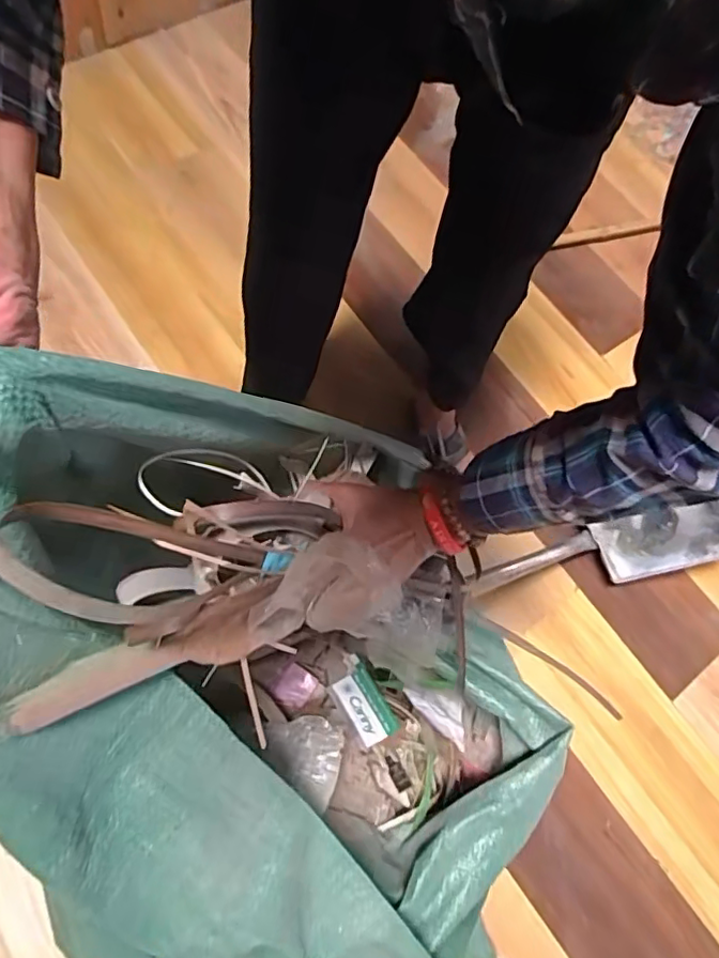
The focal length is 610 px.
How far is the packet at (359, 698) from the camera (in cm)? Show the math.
Endpoints: (345, 674), (384, 739)
Actual span: about 8.7 cm
Span in pixels = sqrt((384 - 345)^2 + (739 - 674)^2) = 76 px
Depth = focal length * actual span / span in pixels = 610 * 8.7 / 76 = 69.8 cm
